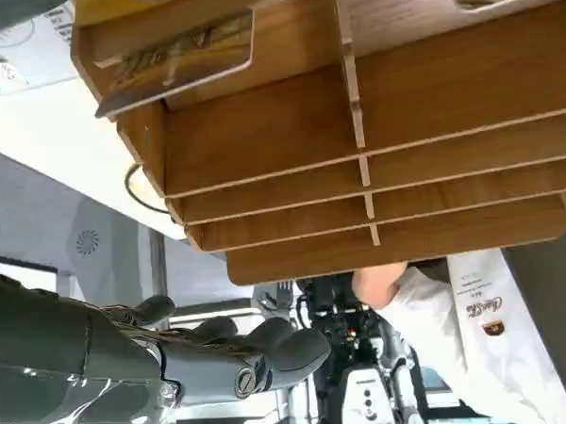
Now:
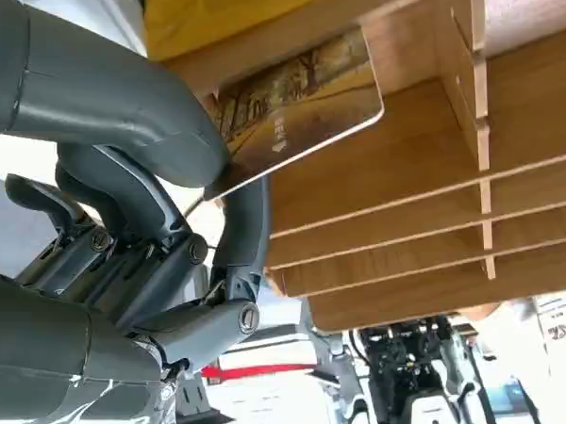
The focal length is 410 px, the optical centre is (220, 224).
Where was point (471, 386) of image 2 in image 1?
[402, 361]
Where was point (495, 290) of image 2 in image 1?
[381, 255]
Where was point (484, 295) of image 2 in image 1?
[372, 259]
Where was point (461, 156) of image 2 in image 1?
[345, 134]
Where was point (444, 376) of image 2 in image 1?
[380, 351]
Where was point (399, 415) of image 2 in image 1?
[336, 384]
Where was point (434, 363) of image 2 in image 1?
[372, 340]
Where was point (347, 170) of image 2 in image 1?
[255, 139]
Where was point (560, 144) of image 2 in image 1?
[420, 130]
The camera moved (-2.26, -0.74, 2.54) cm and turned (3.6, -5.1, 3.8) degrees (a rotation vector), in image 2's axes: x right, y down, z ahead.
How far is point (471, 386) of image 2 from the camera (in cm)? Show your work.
Same point in image 1: (402, 361)
Lens distortion: small
With the camera's turn undone = (402, 361) rotated by (-3.6, 5.1, -3.8) degrees = (463, 383)
Shift in x = 463 - 471 = -8 px, too small to triangulate
Depth: about 194.6 cm
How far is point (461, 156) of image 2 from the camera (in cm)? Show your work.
Same point in image 1: (345, 134)
Lens distortion: small
With the camera's turn undone = (345, 134) rotated by (-3.6, 5.1, -3.8) degrees = (379, 149)
Shift in x = 379 - 461 = -82 px
Pixels from centre = 379 - 220 = 159 px
Depth = (focal length * move right - pixels from centre * move ahead) / shift = (410 * (-2.26) - 159 * 2.54) / (-82) = (-926.6 - 403.86) / (-82) = -1330.46 / (-82) = 16.2 cm
